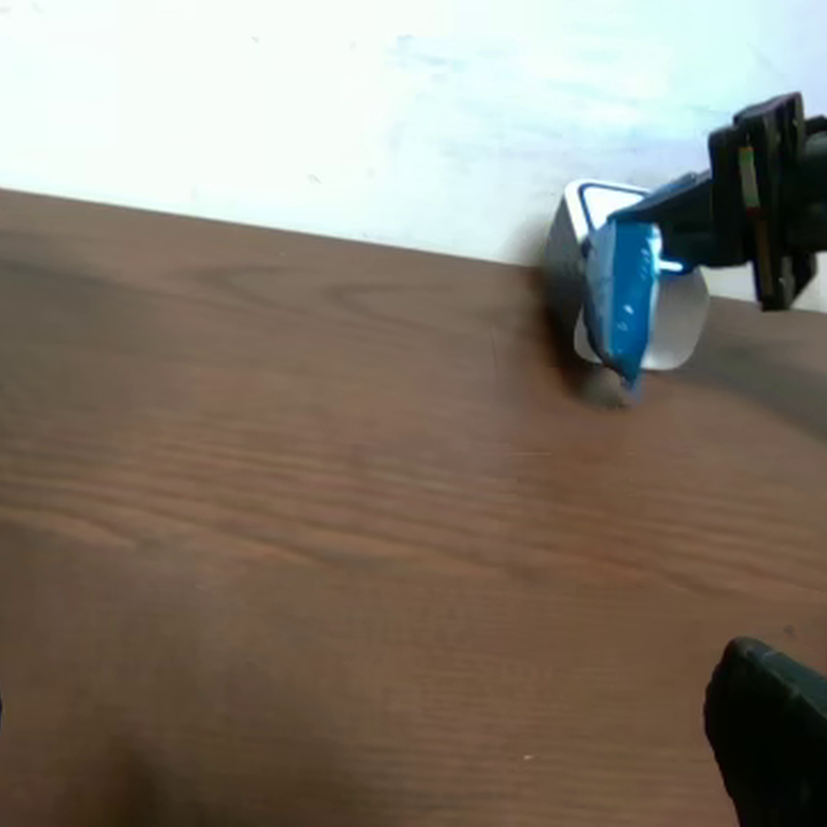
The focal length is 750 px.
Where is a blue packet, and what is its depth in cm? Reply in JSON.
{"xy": [625, 244], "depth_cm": 41.9}
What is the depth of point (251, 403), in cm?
40.1
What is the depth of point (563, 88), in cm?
54.5
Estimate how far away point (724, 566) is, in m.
0.362
